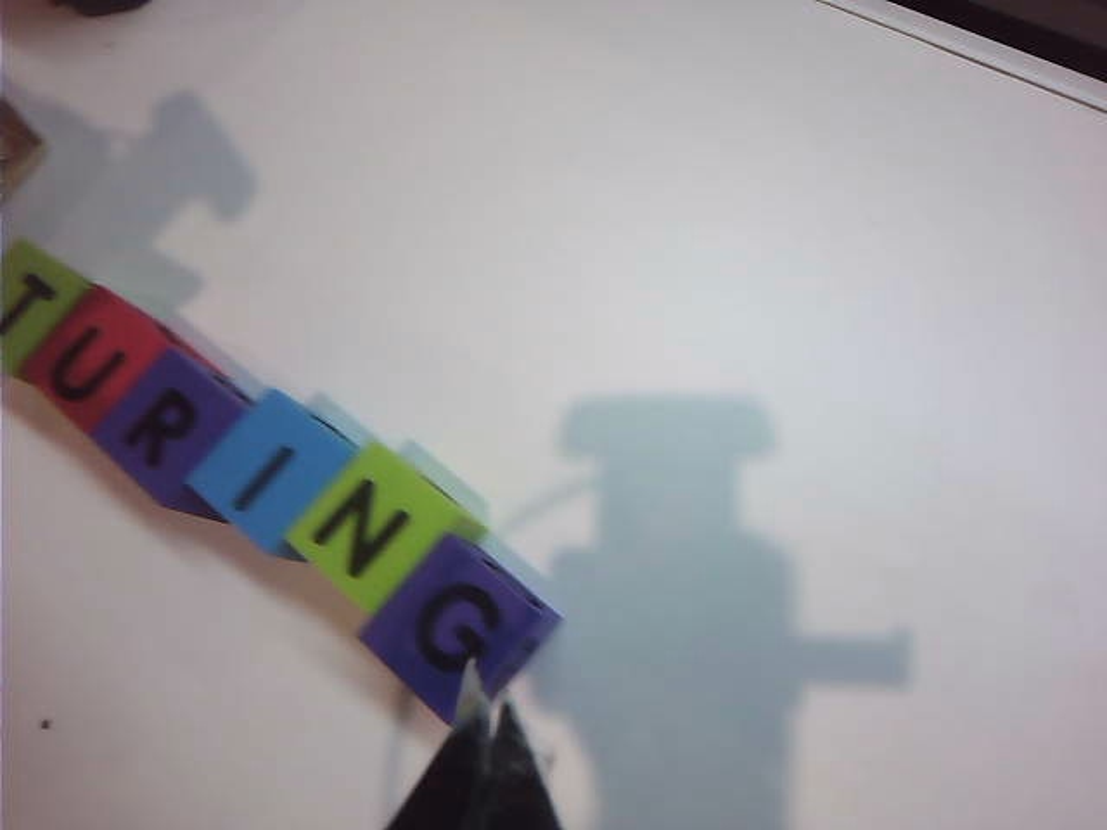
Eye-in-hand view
If the camera pans left, does the purple block at pixel (179, 410) leave the frame later or earlier than whatever is at the centre right now? -> later
Which way should the camera pan to push the purple block at pixel (179, 410) further from the centre of the view, left or right? -> right
